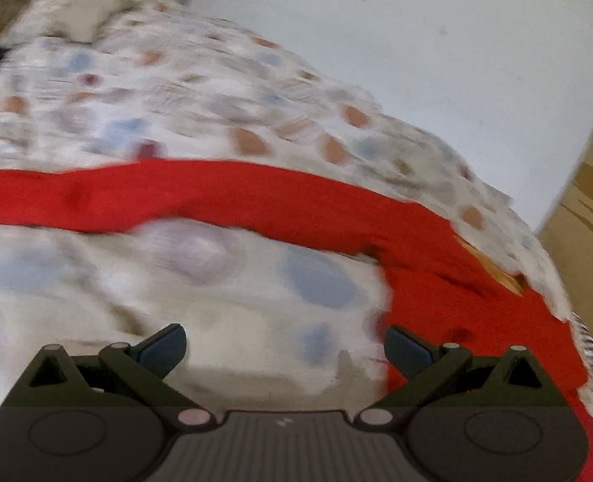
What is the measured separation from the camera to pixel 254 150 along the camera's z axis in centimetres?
37.8

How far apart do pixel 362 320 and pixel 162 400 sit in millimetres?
184

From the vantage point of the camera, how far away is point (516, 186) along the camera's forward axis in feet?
4.221

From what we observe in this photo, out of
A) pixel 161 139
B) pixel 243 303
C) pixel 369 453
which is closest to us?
pixel 369 453

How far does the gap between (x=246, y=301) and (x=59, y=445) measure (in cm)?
17.1

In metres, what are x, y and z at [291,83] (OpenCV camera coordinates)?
(-0.008, -0.324, 0.577)

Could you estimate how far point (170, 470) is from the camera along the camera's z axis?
3.9 cm

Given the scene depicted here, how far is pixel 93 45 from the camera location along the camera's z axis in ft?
1.421

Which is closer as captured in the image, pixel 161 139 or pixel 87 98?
pixel 161 139

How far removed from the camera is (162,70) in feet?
1.380

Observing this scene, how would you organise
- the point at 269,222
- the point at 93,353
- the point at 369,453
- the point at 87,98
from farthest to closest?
the point at 87,98 > the point at 269,222 > the point at 93,353 > the point at 369,453

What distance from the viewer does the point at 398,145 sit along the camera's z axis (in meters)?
0.559

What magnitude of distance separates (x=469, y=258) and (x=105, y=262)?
394mm

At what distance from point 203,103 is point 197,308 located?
12.00 inches

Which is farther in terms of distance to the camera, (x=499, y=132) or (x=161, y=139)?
(x=499, y=132)

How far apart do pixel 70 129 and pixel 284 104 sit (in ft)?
1.110

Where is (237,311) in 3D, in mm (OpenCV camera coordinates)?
(-39, 46, 196)

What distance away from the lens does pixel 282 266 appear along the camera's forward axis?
9.50 inches

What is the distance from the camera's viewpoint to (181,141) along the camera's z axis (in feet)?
1.079

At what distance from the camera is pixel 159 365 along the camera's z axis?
0.103 m

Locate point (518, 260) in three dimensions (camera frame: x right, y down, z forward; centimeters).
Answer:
(46.9, 3.6, 53.0)

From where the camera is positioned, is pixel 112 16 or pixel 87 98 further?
pixel 112 16

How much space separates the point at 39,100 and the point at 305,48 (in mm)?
1294
